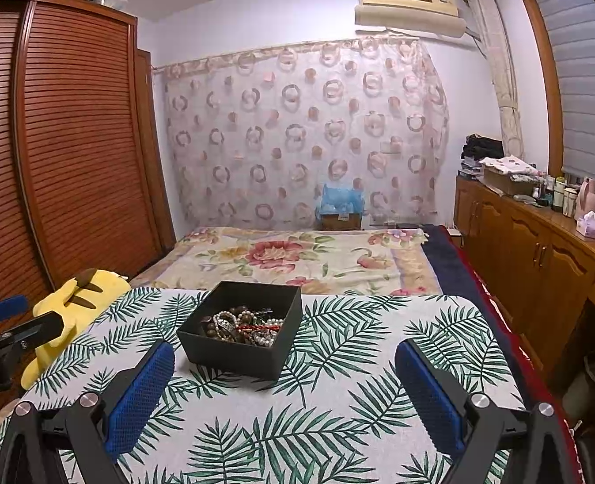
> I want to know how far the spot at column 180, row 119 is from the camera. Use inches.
Approximately 80in
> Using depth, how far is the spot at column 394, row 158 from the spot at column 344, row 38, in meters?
Approximately 1.05m
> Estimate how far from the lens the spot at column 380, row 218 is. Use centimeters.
Approximately 215cm
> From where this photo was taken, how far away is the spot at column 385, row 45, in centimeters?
Approximately 164cm
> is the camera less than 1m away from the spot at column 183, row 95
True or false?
False
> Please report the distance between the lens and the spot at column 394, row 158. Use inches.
Approximately 78in
